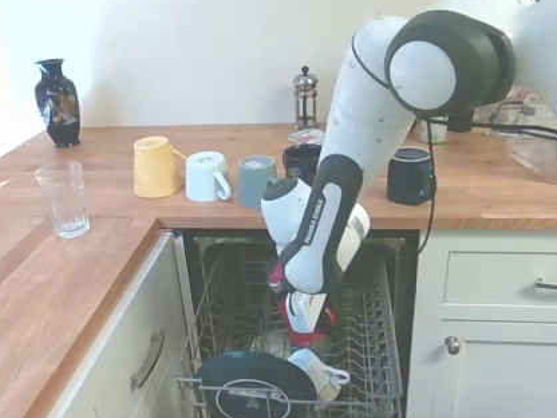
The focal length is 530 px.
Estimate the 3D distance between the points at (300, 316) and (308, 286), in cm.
5.6
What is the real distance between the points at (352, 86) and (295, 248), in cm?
25.5
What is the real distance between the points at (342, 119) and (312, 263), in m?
0.216
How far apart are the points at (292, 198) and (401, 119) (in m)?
0.244
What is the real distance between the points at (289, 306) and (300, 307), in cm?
2.0
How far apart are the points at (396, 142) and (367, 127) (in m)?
0.046
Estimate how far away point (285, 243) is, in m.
0.905
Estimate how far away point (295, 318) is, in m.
0.922
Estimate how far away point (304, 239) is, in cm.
78.7
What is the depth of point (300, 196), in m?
0.869
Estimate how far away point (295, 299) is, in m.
0.913
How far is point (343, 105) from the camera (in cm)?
72.0
